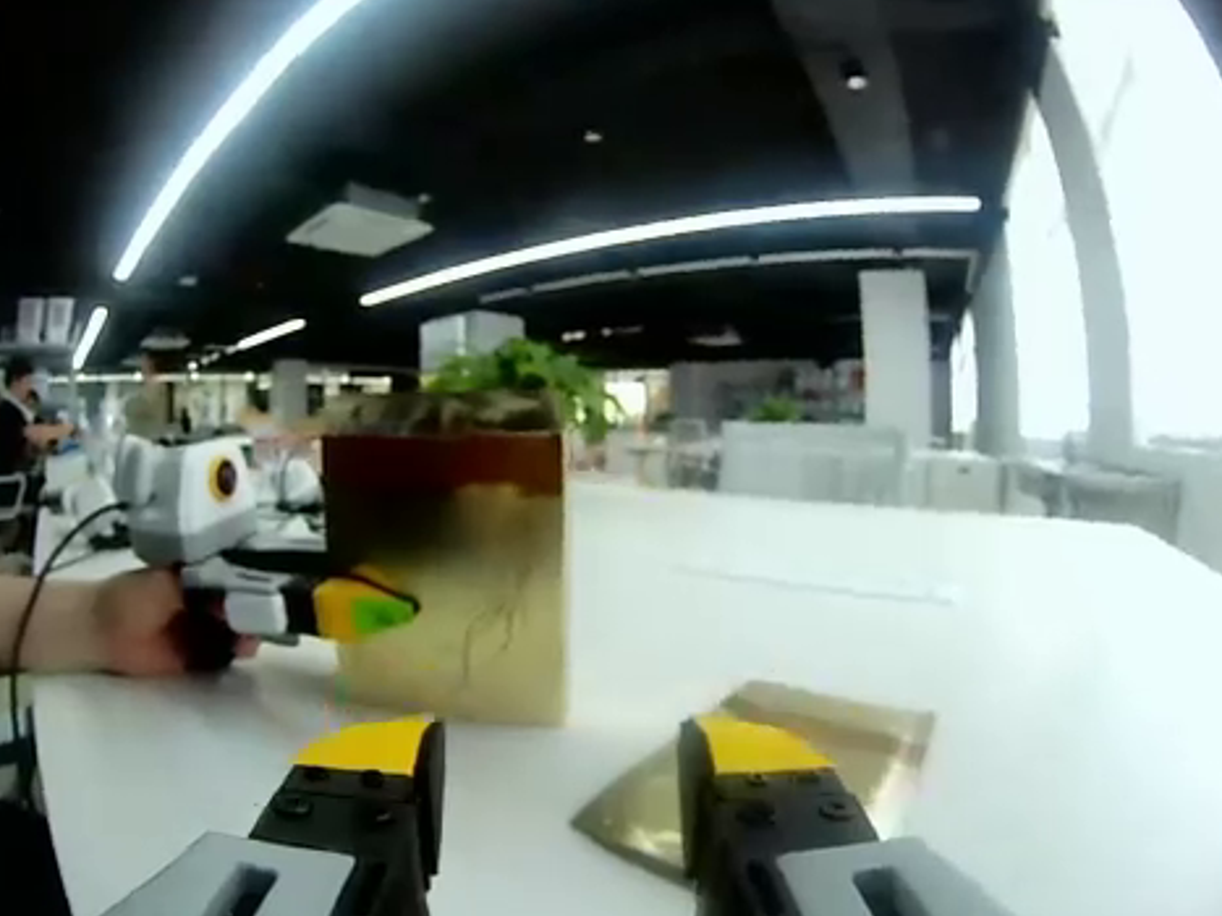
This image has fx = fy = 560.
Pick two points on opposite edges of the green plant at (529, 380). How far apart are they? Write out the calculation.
Actual size ≈ 32.2 cm
Edges: (457, 358), (617, 407)
Size in the image = √((617 − 457)² + (407 − 358)²) = 167 px
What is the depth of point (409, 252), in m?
4.937
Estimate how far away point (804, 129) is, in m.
2.760
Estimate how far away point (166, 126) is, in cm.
242.9
